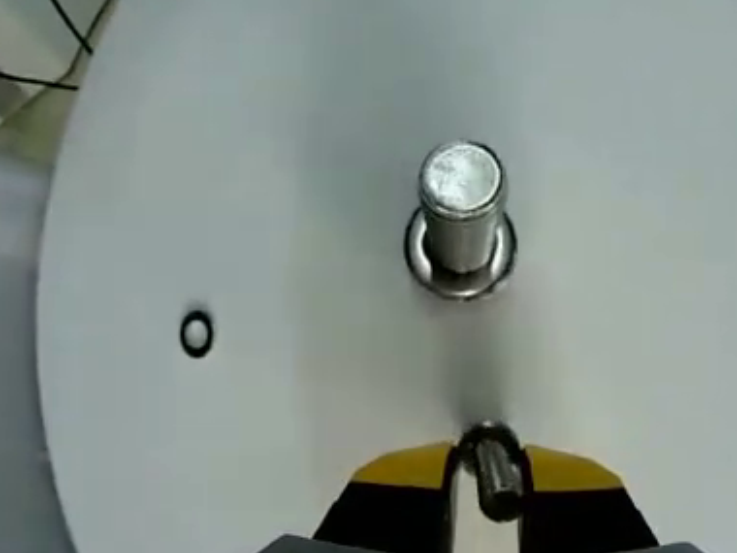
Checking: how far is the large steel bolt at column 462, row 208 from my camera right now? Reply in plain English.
About 3.1 inches.

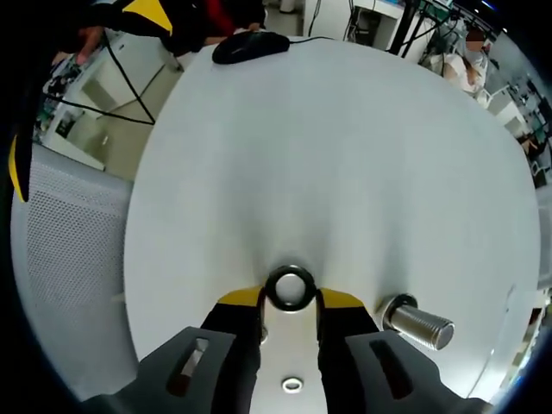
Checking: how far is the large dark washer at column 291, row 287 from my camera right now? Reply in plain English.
About 4.9 inches.

